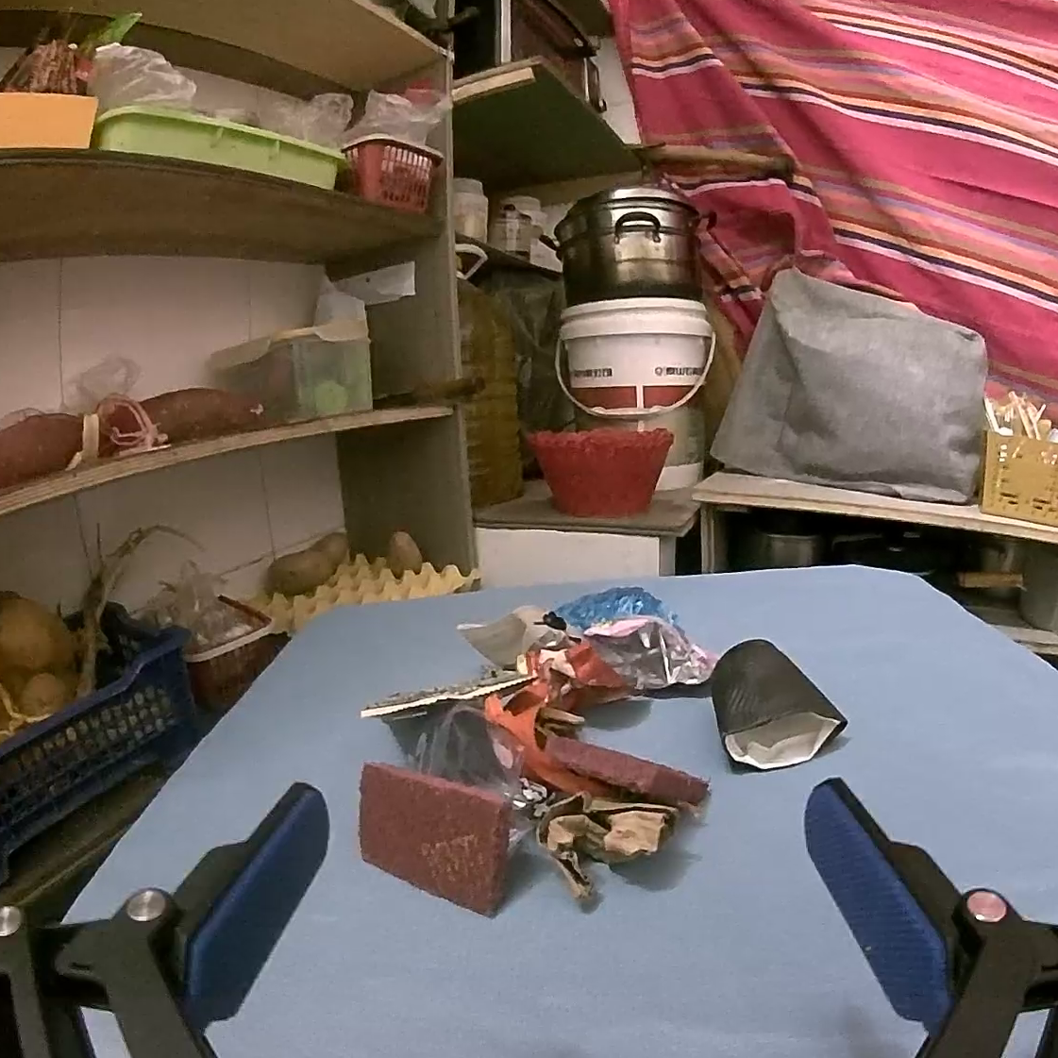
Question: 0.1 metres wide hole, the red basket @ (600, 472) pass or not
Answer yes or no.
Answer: no

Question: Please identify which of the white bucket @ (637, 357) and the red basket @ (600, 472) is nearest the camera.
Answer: red basket

